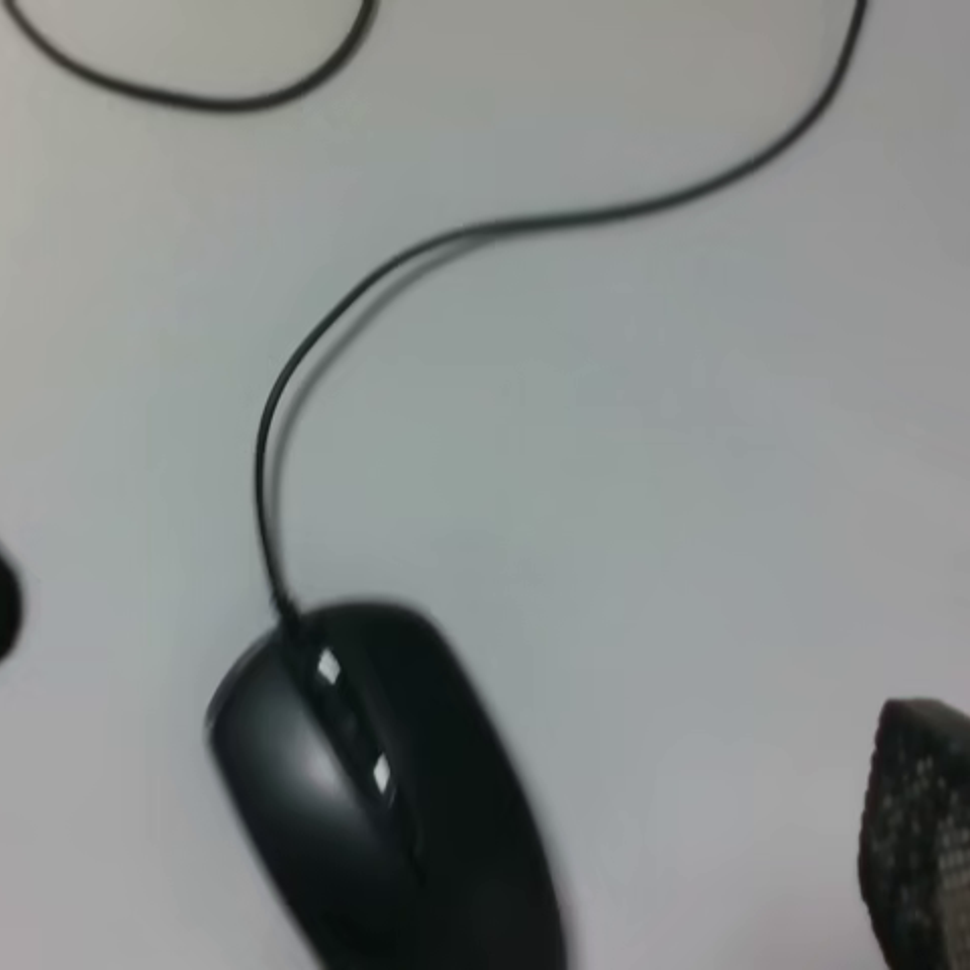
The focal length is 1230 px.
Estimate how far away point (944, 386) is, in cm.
31.4
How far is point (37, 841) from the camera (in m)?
0.274
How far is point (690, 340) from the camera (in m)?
0.301
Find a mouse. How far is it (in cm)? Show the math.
Location: (358, 752)
Edges: (267, 868), (507, 757)
Span in pixels = √((507 - 267)² + (868 - 757)²) = 264 px
Physical span ≈ 5.6 cm
Depth = focal length × physical span / span in pixels = 1230 × 5.6 / 264 = 26.1 cm
